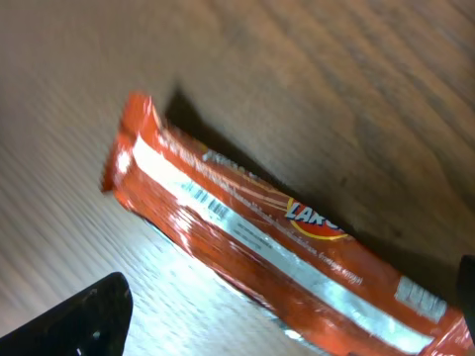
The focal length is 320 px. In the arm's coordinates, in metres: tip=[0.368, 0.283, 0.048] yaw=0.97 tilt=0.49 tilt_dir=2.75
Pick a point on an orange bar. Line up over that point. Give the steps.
Orange bar: pixel (266, 248)
Where the gripper would land: (294, 264)
Error right in the picture: about -0.012 m
Error up in the picture: about 0.007 m
Picture right, in the arm's axes = (cos(yaw), sin(yaw)) = (cos(0.97), sin(0.97)) = (0.565, 0.825)
Picture up, in the arm's axes = (-sin(yaw), cos(yaw)) = (-0.825, 0.565)
Move = error right * picture right + error up * picture up = -0.012 * (0.565, 0.825) + 0.007 * (-0.825, 0.565) = (-0.013, -0.006) m
Target = tip + move = (0.368, 0.283) + (-0.013, -0.006) = (0.355, 0.277) m
Length of the move = sqrt((-0.013)^2 + (-0.006)^2) = 0.014 m
Already lined up (within 0.02 m)? 0.014 < 0.02, so yes
